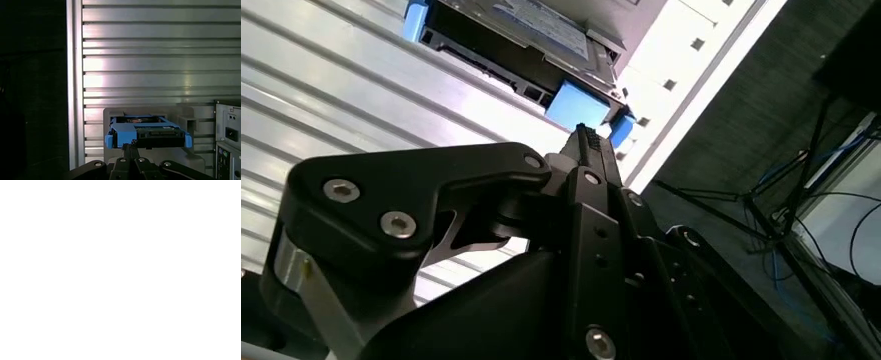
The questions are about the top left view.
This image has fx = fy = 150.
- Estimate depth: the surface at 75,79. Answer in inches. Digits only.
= 14.0
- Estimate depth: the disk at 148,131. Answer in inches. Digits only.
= 8.2
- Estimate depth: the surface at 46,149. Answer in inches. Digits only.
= 46.2
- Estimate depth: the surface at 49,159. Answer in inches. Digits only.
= 46.3
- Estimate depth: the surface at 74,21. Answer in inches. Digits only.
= 13.9
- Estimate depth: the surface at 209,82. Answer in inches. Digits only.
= 14.3
